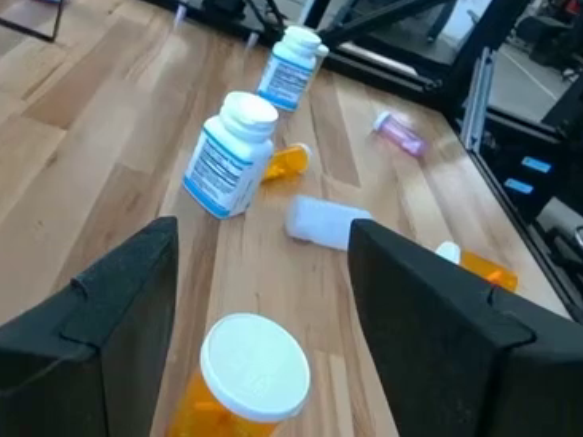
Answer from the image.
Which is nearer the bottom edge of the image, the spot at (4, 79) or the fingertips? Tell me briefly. The fingertips are closer to the bottom edge than the spot at (4, 79).
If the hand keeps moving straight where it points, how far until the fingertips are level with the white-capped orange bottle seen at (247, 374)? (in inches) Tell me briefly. 2.4 inches in the pointing direction.
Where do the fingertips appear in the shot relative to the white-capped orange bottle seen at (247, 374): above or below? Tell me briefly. The fingertips appear above the white-capped orange bottle seen at (247, 374) in the shot.
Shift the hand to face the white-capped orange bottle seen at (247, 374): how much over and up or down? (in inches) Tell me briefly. 0.1 inches to the left and 3.6 inches down.
